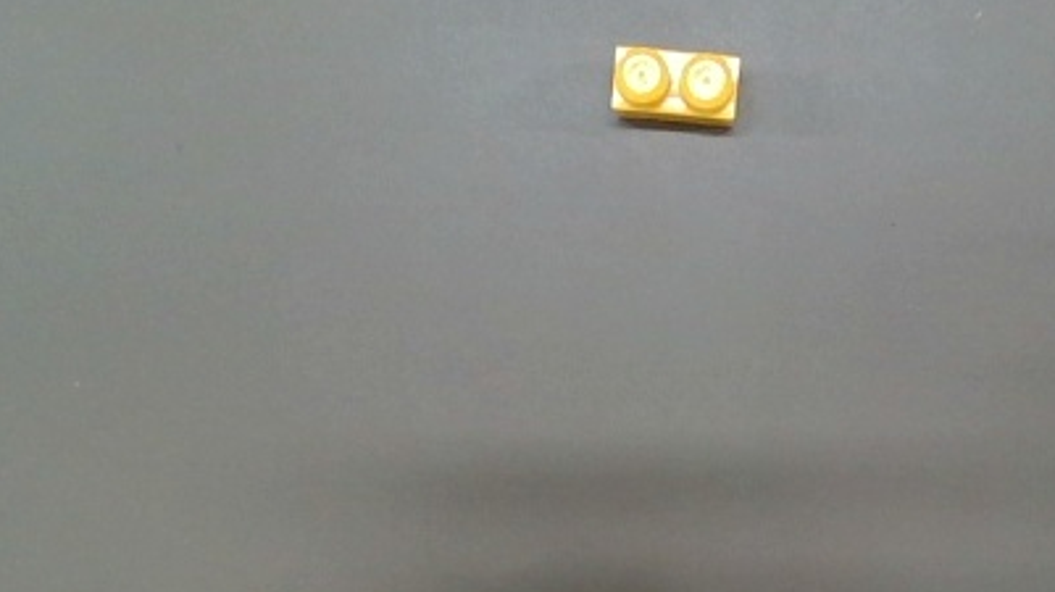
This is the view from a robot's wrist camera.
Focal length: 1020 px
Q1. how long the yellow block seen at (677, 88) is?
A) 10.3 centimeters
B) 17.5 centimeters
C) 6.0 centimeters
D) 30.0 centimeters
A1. C

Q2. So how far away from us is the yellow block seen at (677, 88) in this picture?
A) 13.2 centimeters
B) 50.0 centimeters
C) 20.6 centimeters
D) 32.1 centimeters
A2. B

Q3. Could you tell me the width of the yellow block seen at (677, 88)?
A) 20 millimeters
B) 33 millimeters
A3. B

